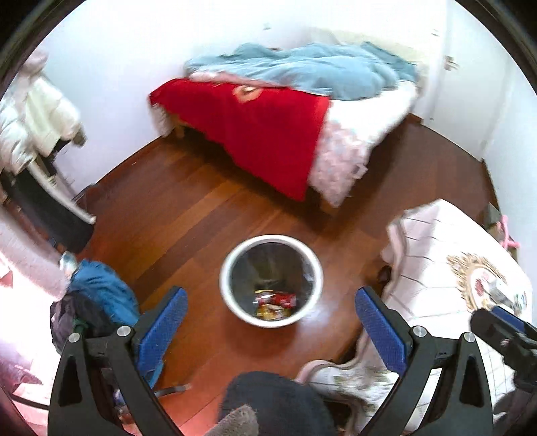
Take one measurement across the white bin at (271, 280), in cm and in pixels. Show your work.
Real span ≈ 25.6 cm
Edge pixels: (218, 281), (323, 281)
Span in pixels = 323 - 218 = 105 px
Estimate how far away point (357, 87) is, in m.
0.66
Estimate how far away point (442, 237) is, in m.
0.35
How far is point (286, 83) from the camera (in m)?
0.67
